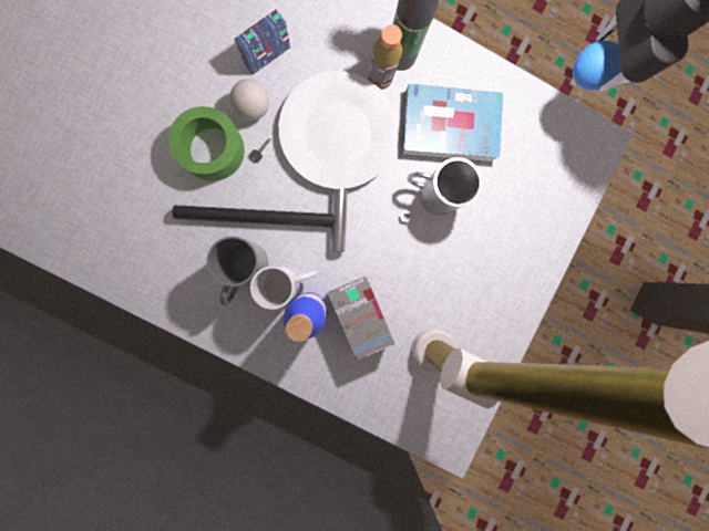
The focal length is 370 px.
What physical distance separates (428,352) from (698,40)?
2164 millimetres

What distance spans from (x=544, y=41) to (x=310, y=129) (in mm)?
1542

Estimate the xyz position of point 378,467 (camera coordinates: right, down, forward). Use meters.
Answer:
(0.052, 0.438, 0.792)

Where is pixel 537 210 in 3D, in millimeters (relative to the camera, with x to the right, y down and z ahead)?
(348, -104, 693)

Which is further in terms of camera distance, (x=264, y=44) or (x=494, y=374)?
(x=264, y=44)

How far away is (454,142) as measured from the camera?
25.68 inches

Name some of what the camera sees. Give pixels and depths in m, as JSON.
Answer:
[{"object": "box", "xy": [361, 318], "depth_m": 0.603}, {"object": "ball", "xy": [249, 100], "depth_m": 0.598}, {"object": "mug", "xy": [276, 285], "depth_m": 0.653}]

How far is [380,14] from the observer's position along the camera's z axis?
0.678 metres

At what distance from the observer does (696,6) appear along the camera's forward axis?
1.271ft

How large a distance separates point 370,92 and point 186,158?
0.339 metres

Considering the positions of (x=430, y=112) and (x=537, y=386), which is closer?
(x=537, y=386)

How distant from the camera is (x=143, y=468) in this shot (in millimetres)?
458

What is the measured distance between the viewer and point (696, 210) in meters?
1.670

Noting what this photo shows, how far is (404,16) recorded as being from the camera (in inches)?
21.42

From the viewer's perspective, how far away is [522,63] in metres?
1.624

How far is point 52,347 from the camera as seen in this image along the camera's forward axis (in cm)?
60.9

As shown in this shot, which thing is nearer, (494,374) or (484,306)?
(494,374)

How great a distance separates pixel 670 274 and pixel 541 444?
96.6cm
